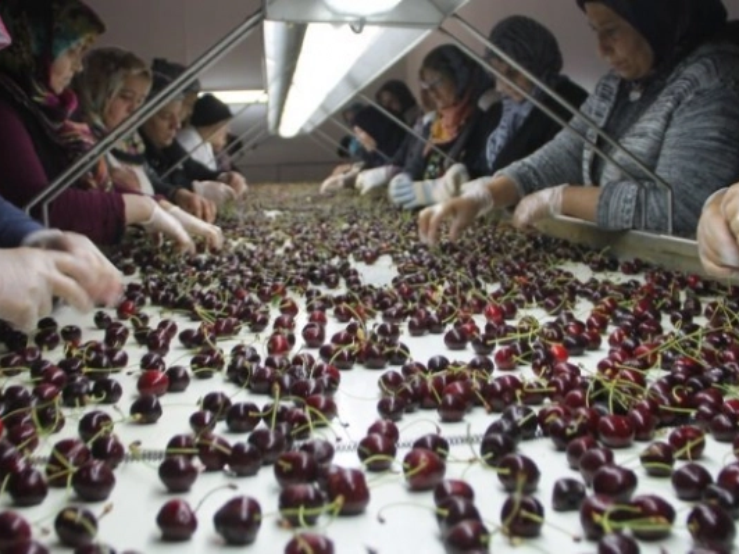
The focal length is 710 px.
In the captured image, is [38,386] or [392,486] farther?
[38,386]

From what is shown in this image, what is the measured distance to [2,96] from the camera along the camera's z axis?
2222 mm

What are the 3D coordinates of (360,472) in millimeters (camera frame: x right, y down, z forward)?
(-9, 206, 748)

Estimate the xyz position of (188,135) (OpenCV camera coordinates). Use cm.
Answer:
(-162, -127, 637)

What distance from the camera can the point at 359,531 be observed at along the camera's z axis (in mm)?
699

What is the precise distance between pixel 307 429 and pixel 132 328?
2.60 ft

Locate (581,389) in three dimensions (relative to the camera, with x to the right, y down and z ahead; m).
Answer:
(0.31, 0.16, 1.02)

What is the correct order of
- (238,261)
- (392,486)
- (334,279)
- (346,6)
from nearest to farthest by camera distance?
1. (392,486)
2. (346,6)
3. (334,279)
4. (238,261)

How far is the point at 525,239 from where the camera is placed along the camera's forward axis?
2.89 meters

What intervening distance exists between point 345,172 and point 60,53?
6690mm

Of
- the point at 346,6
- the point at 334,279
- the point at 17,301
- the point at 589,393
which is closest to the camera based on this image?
the point at 589,393

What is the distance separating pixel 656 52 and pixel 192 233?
1952mm

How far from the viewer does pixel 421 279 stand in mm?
1986

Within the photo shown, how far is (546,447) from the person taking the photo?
0.88m

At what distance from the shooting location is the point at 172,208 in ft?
10.2

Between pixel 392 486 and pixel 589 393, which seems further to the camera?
pixel 589 393

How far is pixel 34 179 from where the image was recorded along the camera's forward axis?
7.16 feet

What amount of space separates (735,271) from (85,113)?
2920 millimetres

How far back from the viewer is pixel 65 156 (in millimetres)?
2587

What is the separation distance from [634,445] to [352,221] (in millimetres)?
3270

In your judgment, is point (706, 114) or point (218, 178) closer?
point (706, 114)

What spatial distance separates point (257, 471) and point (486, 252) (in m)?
1.88

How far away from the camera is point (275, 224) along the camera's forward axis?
161 inches
